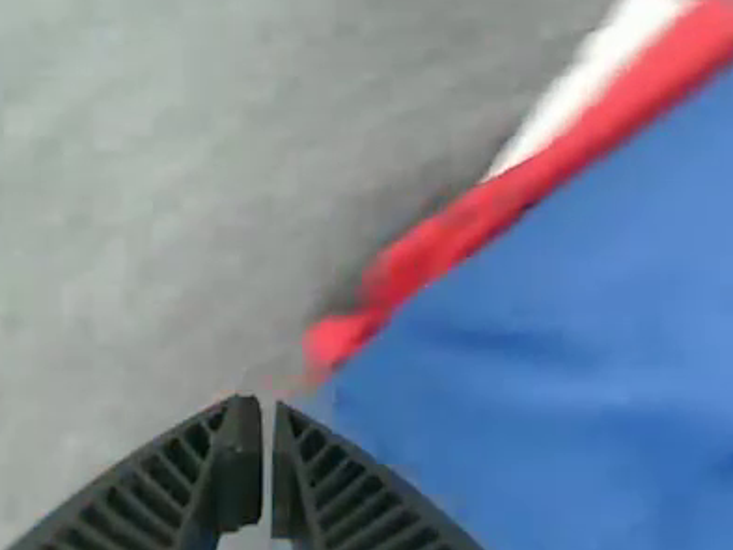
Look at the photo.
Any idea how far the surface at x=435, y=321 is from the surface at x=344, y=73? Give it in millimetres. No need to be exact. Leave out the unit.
92
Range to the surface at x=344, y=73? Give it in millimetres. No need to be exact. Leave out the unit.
269
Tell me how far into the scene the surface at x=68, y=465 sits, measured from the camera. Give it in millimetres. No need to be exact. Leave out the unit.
260
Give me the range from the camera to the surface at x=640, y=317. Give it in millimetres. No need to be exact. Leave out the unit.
237
